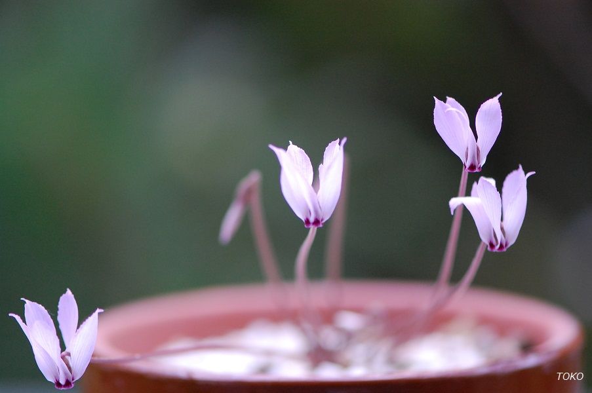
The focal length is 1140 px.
1. what depth is the curved stem @ [189, 348] at
(in mm)
245 mm.
2. For a two-finger grasp, how wide is the pale pink flower @ [495, 207]? (in mm)
17 mm.
